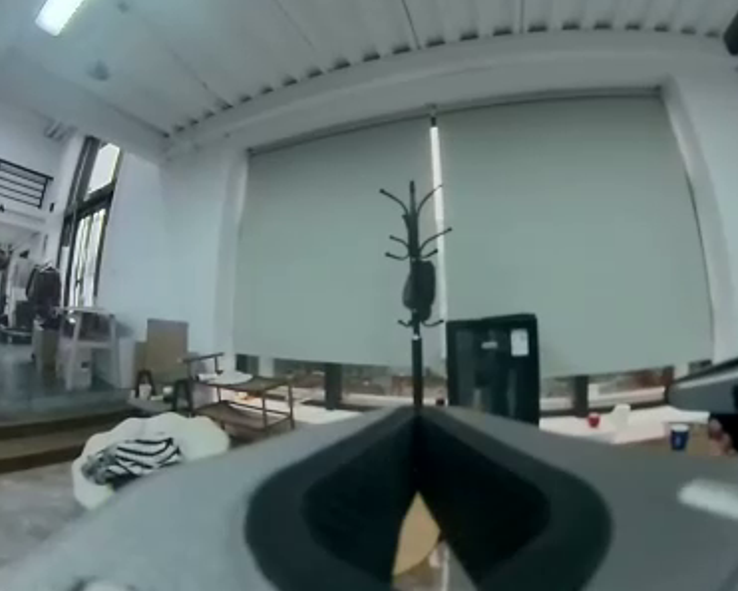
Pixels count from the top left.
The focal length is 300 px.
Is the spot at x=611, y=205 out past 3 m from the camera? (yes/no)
No

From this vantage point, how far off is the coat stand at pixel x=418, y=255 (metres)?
1.376 m

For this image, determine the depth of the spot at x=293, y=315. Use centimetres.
222.0 cm

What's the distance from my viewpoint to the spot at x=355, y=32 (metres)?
1.530 m

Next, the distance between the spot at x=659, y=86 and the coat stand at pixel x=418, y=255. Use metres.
2.213 m

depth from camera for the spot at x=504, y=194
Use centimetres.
168.4 cm

